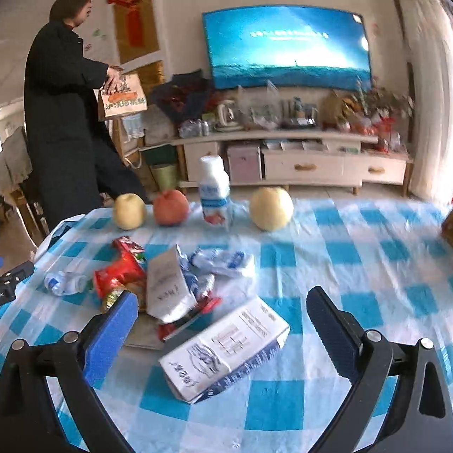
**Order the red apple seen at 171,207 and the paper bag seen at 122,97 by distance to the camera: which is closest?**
The red apple.

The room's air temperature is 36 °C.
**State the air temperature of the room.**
36 °C

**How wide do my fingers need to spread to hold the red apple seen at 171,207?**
About 76 mm.

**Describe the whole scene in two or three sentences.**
A gripper reaches over a table with a checked cloth, where a box, some wrappers, a bottle and several pieces of round fruit are lying. Behind the table, a person in a long dark coat stands holding a bag. A cluttered low cabinet and a large lit screen are against the far wall.

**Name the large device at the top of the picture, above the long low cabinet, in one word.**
Television

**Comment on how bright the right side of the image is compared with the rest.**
The right side looks washed out by bright light.

